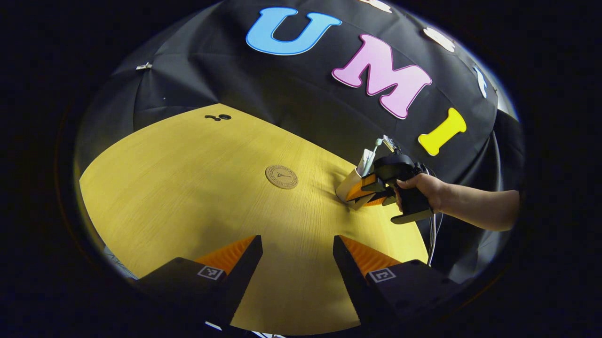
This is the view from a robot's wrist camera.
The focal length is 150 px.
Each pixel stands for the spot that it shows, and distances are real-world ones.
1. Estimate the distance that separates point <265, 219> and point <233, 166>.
16.5 centimeters
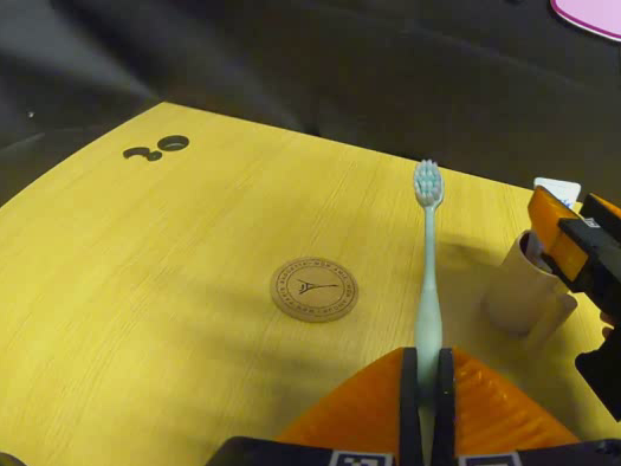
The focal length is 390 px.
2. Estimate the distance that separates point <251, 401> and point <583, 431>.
29.2 centimeters
